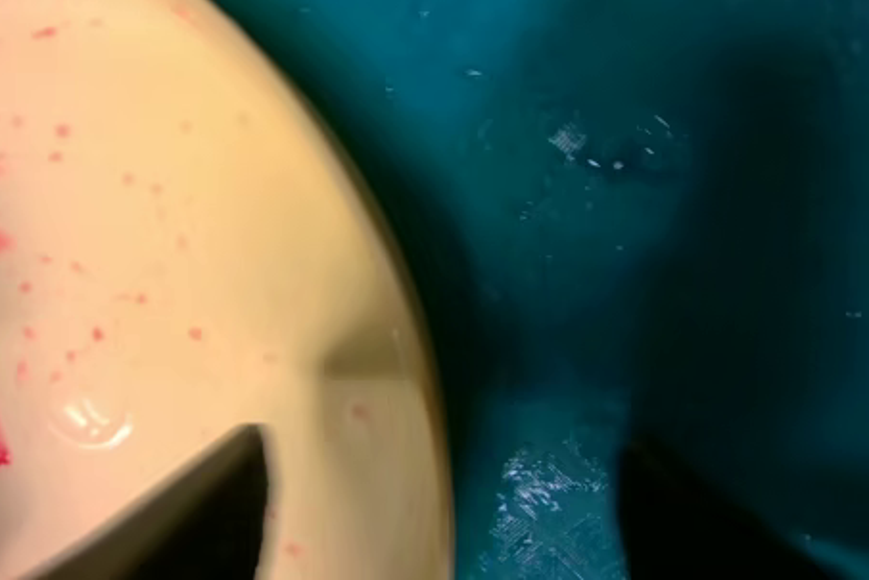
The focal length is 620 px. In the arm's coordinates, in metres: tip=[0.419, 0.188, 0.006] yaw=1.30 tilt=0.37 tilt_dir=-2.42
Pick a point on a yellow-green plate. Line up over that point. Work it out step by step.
Yellow-green plate: at (121, 139)
Spot straight below the gripper: (458, 429)
Error right in the picture ≈ -0.063 m
Error up in the picture ≈ 0.047 m
Picture right, in the arm's axes = (cos(yaw), sin(yaw)) = (cos(1.30), sin(1.30)) = (0.267, 0.964)
Picture up, in the arm's axes = (-sin(yaw), cos(yaw)) = (-0.964, 0.267)
Move = error right * picture right + error up * picture up = -0.063 * (0.267, 0.964) + 0.047 * (-0.964, 0.267) = (-0.062, -0.048) m
Goal = tip + move = (0.419, 0.188) + (-0.062, -0.048) = (0.357, 0.140) m
Length of the move = sqrt((-0.062)^2 + (-0.048)^2) = 0.078 m
Lined up to begin with (within 0.02 m)? 0.078 >= 0.02, so no
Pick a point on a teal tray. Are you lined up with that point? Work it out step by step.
Teal tray: at (754, 118)
Spot straight below the gripper: (458, 429)
Error right in the picture ≈ 0.038 m
Error up in the picture ≈ 0.052 m
Picture right, in the arm's axes = (cos(yaw), sin(yaw)) = (cos(1.30), sin(1.30)) = (0.267, 0.964)
Picture up, in the arm's axes = (-sin(yaw), cos(yaw)) = (-0.964, 0.267)
Move = error right * picture right + error up * picture up = 0.038 * (0.267, 0.964) + 0.052 * (-0.964, 0.267) = (-0.040, 0.051) m
Goal = tip + move = (0.419, 0.188) + (-0.040, 0.051) = (0.379, 0.239) m
Length of the move = sqrt((-0.040)^2 + 0.051^2) = 0.065 m
Lined up (within 0.02 m)? 0.065 >= 0.02, so no
